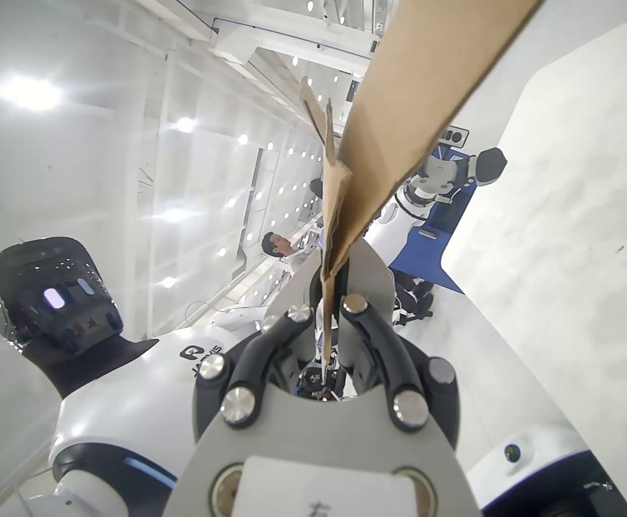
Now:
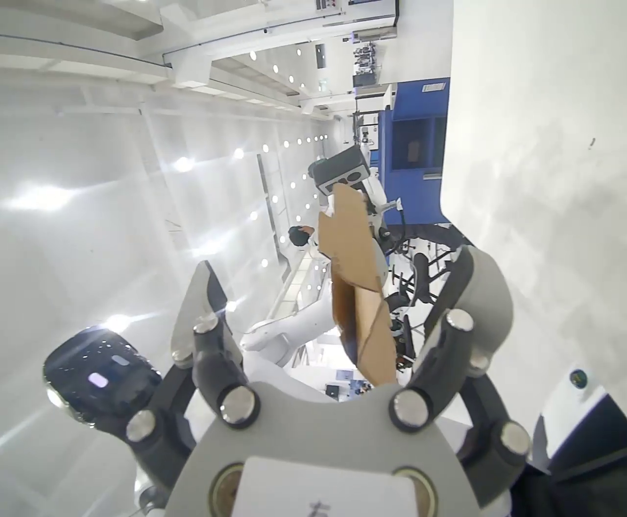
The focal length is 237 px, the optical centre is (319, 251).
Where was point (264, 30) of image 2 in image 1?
[317, 45]
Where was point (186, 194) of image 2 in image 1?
[175, 153]
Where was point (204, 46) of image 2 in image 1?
[256, 30]
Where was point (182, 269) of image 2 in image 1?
[134, 225]
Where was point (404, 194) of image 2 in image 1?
hidden
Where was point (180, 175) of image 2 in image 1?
[177, 133]
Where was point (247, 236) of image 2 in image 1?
[218, 220]
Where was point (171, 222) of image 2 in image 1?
[147, 173]
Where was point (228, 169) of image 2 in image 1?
[226, 148]
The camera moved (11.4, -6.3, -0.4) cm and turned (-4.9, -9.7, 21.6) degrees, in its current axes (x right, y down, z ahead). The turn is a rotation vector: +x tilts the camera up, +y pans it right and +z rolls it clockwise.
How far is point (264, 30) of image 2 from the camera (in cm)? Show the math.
In image 1: (317, 45)
Lens distortion: too large to triangulate
Depth by eye ≈ 417.7 cm
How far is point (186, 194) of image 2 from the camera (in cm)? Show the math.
In image 1: (175, 153)
Lens distortion: too large to triangulate
Depth by eye ≈ 436.1 cm
